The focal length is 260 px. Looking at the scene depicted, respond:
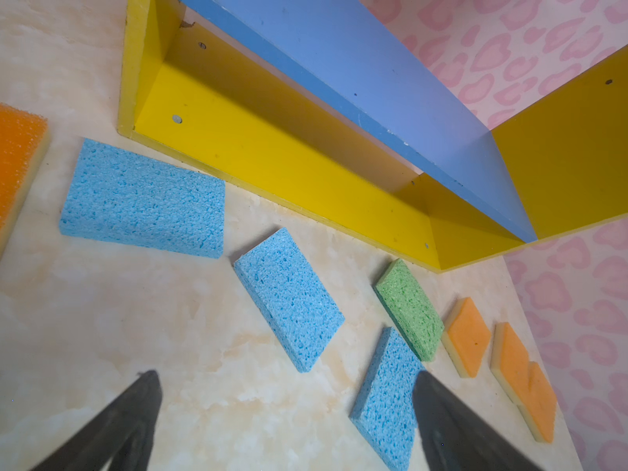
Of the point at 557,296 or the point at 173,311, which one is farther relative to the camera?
the point at 557,296

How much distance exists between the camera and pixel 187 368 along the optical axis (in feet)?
0.644

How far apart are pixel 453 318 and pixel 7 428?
502mm

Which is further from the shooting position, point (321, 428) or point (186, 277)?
point (321, 428)

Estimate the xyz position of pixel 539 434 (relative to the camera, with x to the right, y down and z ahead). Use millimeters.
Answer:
(369, 307, 481)

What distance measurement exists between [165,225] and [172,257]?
27 millimetres

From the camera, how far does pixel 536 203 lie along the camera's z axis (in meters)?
0.407

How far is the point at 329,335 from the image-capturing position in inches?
11.00

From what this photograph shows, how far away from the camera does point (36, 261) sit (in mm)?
160

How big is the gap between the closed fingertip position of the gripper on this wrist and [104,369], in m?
0.153

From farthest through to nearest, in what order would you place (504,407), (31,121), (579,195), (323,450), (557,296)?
(557,296) → (504,407) → (579,195) → (323,450) → (31,121)

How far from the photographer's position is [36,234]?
164 mm

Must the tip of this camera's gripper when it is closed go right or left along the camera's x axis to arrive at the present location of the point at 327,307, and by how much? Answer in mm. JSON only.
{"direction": "right", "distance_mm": 25}

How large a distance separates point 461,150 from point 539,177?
0.157 meters

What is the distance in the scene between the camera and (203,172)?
26.8cm

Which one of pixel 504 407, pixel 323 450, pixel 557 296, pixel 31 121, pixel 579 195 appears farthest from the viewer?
pixel 557 296

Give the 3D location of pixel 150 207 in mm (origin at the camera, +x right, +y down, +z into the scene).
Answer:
(-138, -22, 207)

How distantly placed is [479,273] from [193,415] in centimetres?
61.2

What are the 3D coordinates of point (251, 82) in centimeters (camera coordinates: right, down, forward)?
(-8.7, -19.5, 35.1)

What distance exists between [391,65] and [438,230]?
29.9 centimetres

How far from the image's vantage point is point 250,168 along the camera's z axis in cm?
29.6

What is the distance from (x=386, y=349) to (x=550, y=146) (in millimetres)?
356

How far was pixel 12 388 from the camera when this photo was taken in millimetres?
135

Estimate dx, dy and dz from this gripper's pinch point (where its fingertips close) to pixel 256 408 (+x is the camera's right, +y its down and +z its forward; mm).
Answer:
(-38, 86, 126)

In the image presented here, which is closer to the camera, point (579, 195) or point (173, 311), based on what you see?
point (173, 311)

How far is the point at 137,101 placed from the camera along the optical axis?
20.4cm

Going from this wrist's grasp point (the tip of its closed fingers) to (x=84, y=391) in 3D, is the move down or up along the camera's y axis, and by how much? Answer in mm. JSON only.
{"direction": "down", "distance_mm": 44}
